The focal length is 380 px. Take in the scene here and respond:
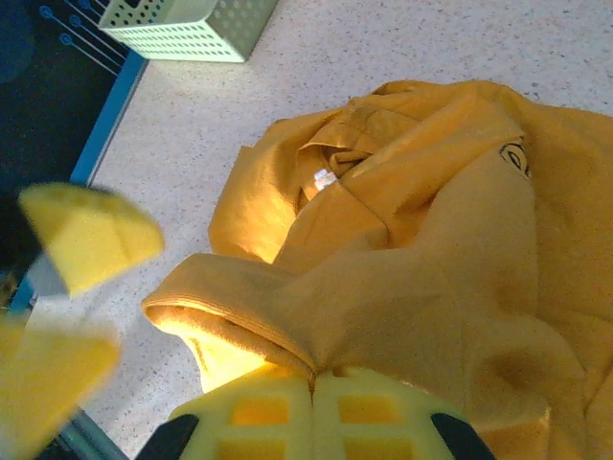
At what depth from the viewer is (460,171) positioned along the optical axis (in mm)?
216

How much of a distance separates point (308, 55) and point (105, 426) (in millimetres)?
490

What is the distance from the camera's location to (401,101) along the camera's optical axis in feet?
1.025

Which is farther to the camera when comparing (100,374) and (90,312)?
(90,312)

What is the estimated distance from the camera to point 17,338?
4.35 inches

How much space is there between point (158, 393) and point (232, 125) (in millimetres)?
325

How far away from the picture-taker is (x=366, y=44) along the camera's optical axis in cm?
40.5

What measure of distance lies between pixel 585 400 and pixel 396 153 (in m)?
0.187

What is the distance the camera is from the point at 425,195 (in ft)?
0.733

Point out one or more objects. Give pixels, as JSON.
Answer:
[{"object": "white label", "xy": [324, 178]}]

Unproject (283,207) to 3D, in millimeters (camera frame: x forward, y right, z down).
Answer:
(302, -20, -21)

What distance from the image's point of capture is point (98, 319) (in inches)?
19.31

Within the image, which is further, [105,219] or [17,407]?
[105,219]

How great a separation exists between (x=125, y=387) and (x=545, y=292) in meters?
0.429

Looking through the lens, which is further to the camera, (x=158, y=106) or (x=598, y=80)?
(x=158, y=106)

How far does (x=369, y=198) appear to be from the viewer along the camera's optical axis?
0.231 m

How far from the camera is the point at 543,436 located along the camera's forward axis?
0.200m

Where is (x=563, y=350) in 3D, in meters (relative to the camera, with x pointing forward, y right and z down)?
(0.199, 0.138, 0.063)
